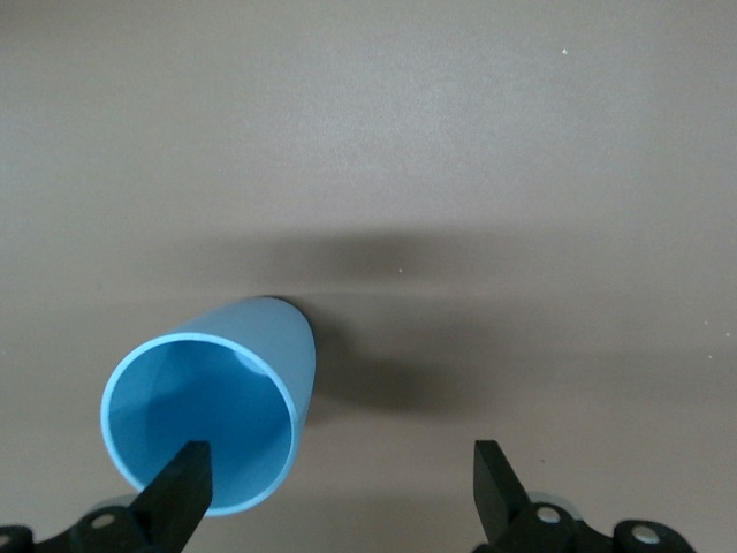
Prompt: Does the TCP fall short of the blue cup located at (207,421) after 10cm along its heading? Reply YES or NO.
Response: NO.

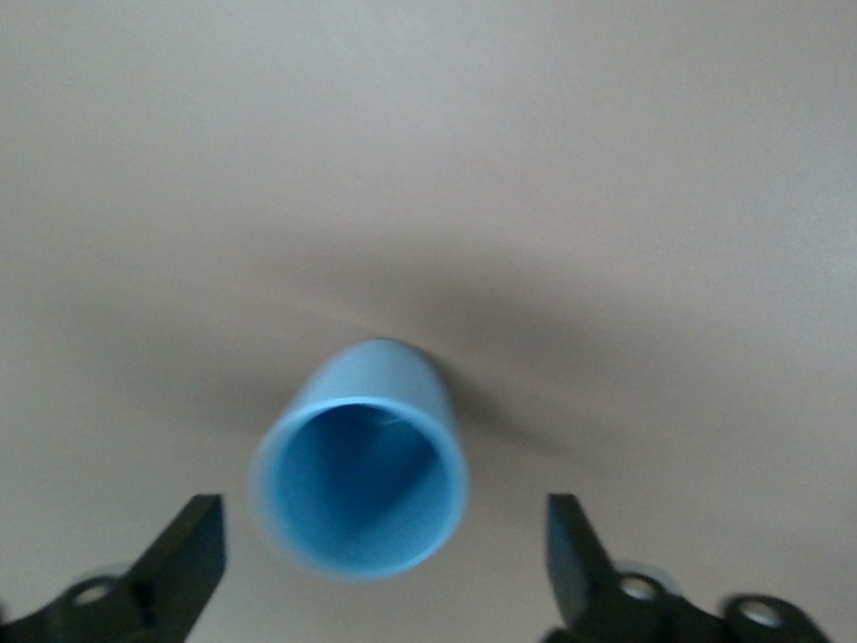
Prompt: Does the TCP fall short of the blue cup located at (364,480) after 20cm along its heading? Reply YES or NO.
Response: NO.

